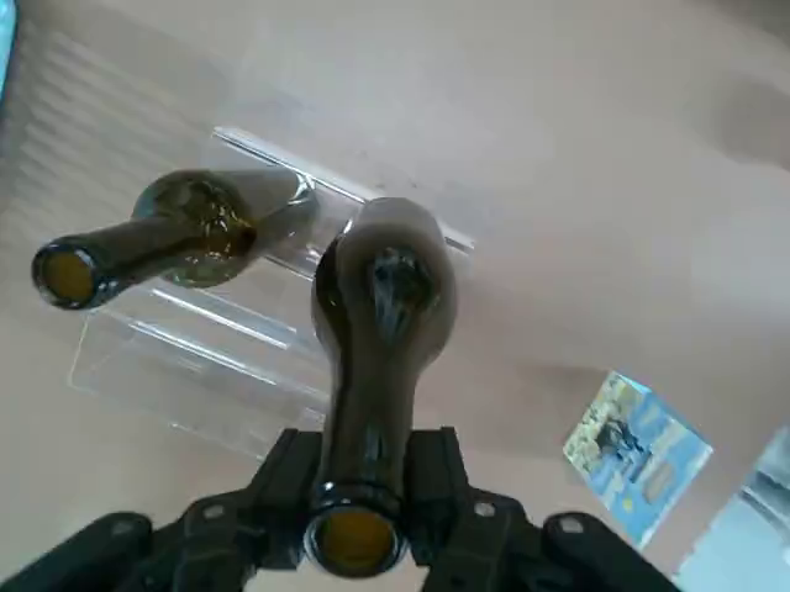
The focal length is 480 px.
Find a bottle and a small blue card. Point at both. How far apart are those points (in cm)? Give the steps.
Bottle: at (201, 225), depth ≈ 26.1 cm
Small blue card: at (637, 455), depth ≈ 48.8 cm
Difference across the image ≈ 40.7 cm
Depth difference = 48.8 - 26.1 = 22.7 cm
Total distance = sqrt(difference across the image^2 + depth difference^2) = sqrt(40.7^2 + 22.7^2) = 46.6 cm
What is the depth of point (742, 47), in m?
0.484
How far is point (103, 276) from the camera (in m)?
0.176
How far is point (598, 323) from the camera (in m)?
0.555
